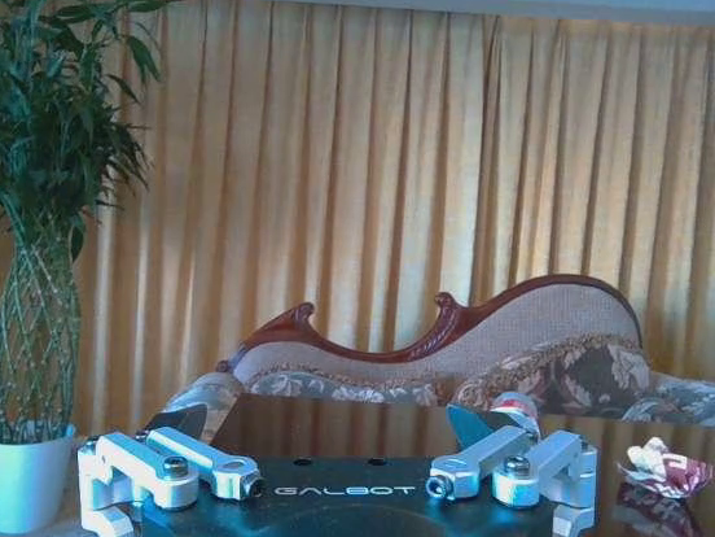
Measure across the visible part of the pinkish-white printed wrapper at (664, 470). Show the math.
Actual span ≈ 4.8 cm
Endpoints: (654, 491), (674, 453)
Span in the image = √((674 - 654)² + (491 - 453)²) = 43 px
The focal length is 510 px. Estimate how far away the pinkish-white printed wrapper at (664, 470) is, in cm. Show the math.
Distance from the camera = focal length × actual span / span in the image = 510 × 4.8 / 43 = 56.9 cm
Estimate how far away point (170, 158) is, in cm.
257.6
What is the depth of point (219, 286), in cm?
260.9
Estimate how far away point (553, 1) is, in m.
2.328
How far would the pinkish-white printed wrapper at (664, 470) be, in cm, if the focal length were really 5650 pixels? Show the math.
Distance from the camera = focal length × actual span / span in the image = 5650 × 4.8 / 43 = 630.7 cm
